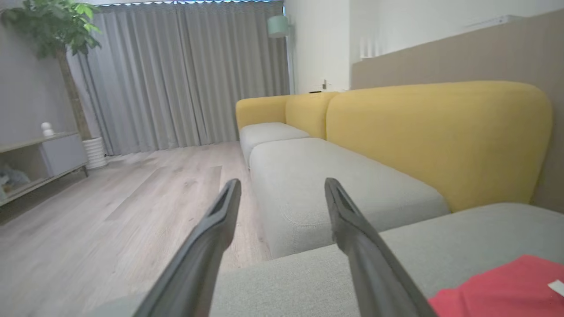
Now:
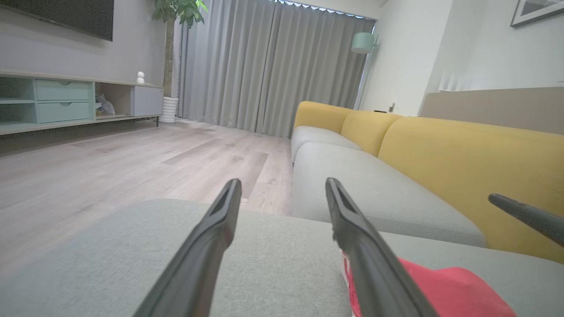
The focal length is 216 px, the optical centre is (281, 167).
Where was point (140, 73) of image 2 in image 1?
[44, 124]
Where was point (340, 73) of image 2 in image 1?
[266, 61]
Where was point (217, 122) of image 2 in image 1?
[156, 147]
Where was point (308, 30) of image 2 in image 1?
[219, 26]
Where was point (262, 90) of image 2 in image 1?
[193, 100]
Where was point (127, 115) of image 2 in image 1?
[45, 178]
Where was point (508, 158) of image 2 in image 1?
[442, 117]
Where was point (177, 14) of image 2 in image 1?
[66, 45]
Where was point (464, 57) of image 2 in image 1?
[374, 20]
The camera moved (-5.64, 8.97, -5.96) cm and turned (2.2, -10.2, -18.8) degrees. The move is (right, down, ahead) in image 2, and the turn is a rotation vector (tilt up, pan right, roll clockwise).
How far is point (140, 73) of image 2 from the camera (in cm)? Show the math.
Same point in image 1: (44, 124)
Lens distortion: too large to triangulate
Estimated depth ≈ 242.8 cm
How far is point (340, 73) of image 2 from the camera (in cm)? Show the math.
Same point in image 1: (266, 61)
Lens distortion: small
Without the rotation = (266, 61) rotated by (-2.2, 10.2, 18.8) degrees = (338, 76)
Shift in y = 76 − 73 = 3 px, too small to triangulate
Estimated depth ≈ 340.5 cm
